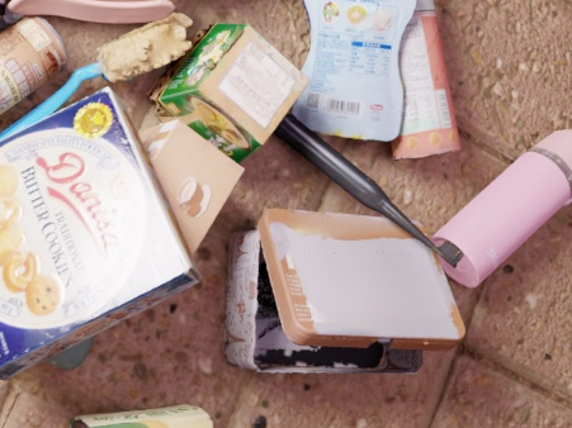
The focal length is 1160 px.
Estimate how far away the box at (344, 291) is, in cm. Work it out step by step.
Edge pixels: (224, 317), (462, 317)
Actual size ~ 21.4 cm
Size in pixels = 462 - 224 = 238 px
Depth = focal length * actual size / size in pixels = 1160 * 21.4 / 238 = 104.3 cm
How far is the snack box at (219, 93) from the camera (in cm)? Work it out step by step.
Edge pixels: (265, 39), (195, 131)
Actual size ~ 10.6 cm
Size in pixels = sqrt((265 - 195)**2 + (131 - 39)**2) = 116 px
Depth = focal length * actual size / size in pixels = 1160 * 10.6 / 116 = 106.0 cm
